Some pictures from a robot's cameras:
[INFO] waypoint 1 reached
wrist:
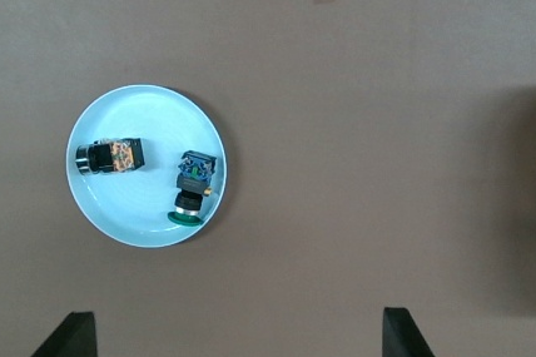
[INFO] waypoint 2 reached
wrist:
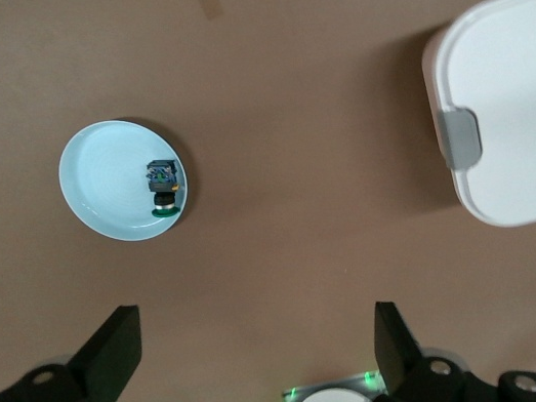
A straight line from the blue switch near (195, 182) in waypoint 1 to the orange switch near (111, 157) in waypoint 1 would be 4 inches long.
